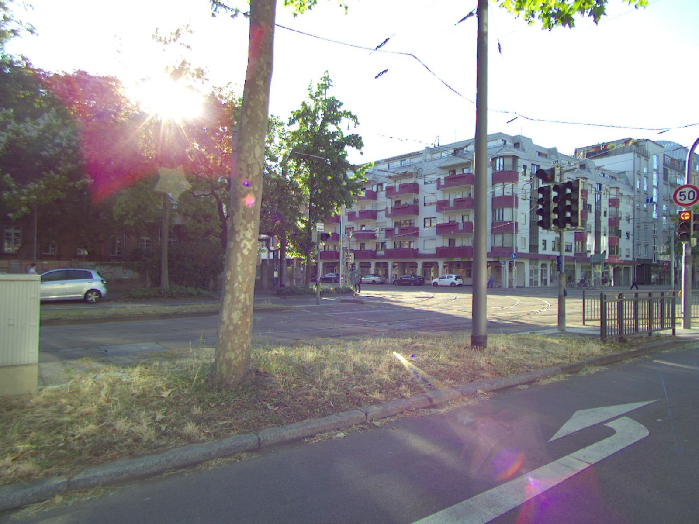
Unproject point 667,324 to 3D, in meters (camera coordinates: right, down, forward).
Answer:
(8.63, 1.64, 12.19)

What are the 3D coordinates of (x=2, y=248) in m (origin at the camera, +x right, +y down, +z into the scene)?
(-30.04, -1.17, 35.63)

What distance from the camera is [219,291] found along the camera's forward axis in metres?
4.48

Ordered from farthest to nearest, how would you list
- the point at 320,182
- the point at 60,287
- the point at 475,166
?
the point at 320,182
the point at 60,287
the point at 475,166

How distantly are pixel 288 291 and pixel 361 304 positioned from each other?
865 cm

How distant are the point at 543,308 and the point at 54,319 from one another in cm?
1740

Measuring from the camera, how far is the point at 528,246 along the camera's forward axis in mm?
53883

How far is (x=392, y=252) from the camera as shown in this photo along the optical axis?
59550 mm

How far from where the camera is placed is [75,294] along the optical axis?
61.2ft

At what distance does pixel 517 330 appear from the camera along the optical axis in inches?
405

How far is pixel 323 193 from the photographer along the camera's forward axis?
26.9 metres

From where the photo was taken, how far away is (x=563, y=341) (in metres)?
8.00

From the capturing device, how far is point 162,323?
11.3 metres

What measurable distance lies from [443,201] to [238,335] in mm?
47082

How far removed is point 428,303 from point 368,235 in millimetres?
43721

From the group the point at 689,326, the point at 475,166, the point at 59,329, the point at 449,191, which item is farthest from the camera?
the point at 449,191

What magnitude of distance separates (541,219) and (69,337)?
11373 millimetres

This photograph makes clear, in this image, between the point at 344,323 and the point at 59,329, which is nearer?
the point at 59,329

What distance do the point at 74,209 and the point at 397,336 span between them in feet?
87.6

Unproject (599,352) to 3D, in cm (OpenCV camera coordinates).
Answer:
(414, 144, 739)

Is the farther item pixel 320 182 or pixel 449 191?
pixel 449 191

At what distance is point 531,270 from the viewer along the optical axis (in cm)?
5390

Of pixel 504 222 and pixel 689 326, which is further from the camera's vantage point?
pixel 504 222
